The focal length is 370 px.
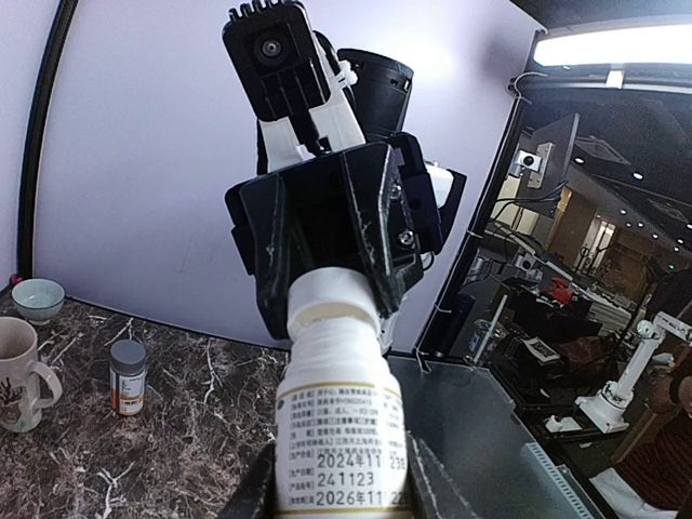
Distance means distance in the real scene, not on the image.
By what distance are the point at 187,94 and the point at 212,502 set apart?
692mm

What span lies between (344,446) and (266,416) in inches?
22.41

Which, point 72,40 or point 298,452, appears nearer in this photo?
point 298,452

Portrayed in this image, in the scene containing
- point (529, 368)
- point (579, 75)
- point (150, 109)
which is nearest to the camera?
point (579, 75)

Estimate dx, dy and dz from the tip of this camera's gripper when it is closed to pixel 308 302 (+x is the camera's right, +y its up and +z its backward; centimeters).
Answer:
(-1.0, 4.3, -0.7)

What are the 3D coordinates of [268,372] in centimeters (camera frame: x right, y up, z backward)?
(-13.5, -21.9, -69.9)

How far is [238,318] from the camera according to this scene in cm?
81.9

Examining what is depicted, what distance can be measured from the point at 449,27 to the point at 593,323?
12.526 feet

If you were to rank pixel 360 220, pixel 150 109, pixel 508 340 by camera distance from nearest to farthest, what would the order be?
pixel 360 220 < pixel 150 109 < pixel 508 340

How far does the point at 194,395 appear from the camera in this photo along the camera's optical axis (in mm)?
565

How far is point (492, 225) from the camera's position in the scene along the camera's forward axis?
84.5 cm

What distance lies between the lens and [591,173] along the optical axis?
3.77 m

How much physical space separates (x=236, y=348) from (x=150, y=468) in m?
0.35

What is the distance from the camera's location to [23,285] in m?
0.53

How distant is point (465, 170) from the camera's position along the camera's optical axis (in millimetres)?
785

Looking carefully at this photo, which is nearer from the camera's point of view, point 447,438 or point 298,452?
point 298,452

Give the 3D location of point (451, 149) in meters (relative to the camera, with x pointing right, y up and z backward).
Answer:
(0.250, 0.244, -0.762)

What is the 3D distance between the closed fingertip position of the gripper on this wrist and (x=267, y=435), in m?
0.52

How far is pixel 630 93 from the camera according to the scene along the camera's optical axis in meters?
0.42

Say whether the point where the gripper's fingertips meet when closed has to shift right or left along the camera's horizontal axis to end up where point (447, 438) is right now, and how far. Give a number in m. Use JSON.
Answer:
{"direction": "right", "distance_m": 0.216}

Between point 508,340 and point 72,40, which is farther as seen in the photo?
point 508,340

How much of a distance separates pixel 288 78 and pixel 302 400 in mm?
126

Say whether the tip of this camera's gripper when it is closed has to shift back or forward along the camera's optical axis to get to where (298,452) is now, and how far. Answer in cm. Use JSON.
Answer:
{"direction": "back", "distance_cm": 2.0}

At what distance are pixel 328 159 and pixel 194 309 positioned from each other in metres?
0.72

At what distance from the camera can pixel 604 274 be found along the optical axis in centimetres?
383.3

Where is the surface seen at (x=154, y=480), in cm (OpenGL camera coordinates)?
(-23.9, -28.5, -38.4)

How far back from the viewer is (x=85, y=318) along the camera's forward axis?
620mm
